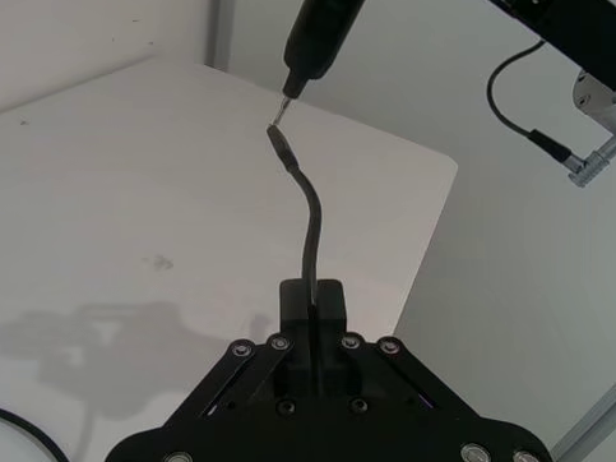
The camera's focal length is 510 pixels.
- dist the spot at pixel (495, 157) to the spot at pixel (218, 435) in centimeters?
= 82.4
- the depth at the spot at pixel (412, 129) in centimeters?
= 87.0
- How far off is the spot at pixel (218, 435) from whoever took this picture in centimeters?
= 10.4
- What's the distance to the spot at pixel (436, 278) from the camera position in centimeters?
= 100.7
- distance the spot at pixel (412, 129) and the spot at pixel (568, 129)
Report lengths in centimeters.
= 23.7
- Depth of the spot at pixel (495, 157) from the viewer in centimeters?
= 84.2
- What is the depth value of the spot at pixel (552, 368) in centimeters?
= 101.2
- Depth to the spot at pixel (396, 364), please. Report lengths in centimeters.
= 14.0
